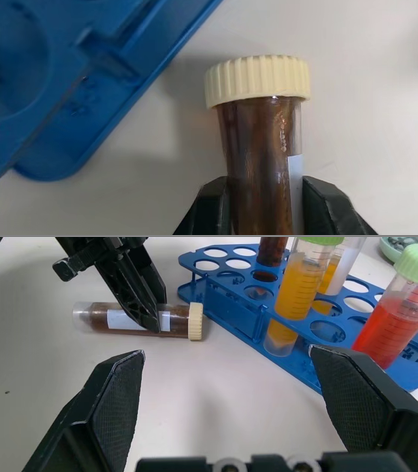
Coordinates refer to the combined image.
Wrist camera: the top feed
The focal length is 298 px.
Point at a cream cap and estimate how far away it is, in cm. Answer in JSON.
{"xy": [257, 80], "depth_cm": 8.0}
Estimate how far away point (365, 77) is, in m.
0.110
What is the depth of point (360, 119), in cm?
11.0
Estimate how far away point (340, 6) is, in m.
0.109
